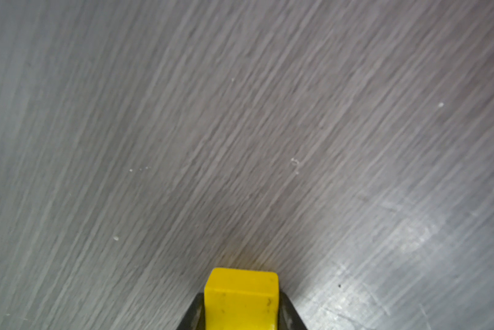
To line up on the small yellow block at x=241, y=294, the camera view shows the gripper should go up.
